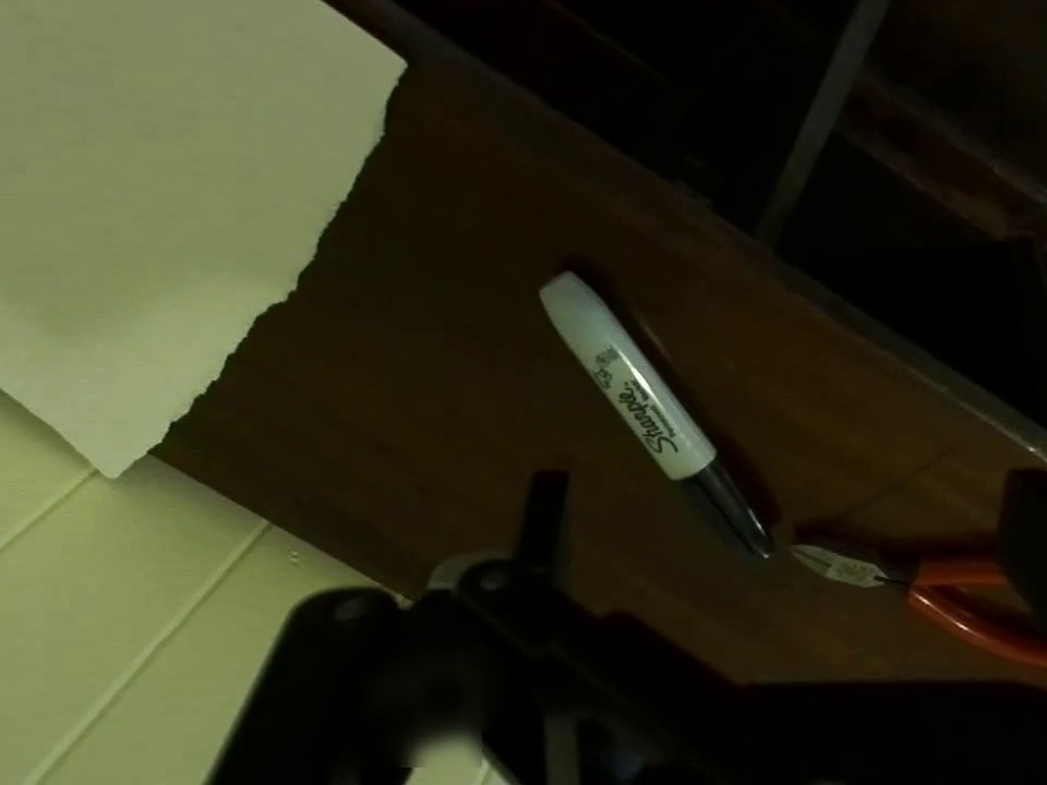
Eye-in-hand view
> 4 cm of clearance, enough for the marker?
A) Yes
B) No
A) Yes
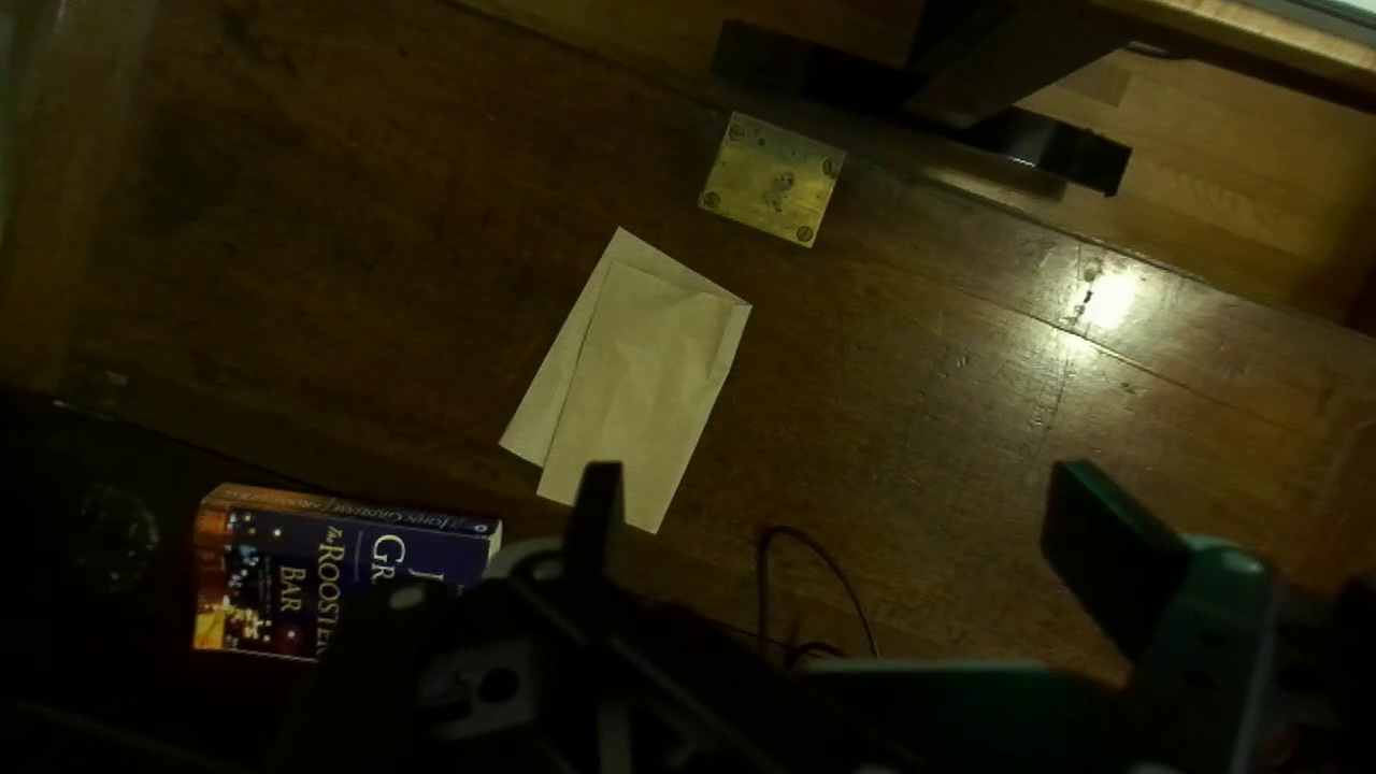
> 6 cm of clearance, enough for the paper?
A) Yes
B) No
B) No
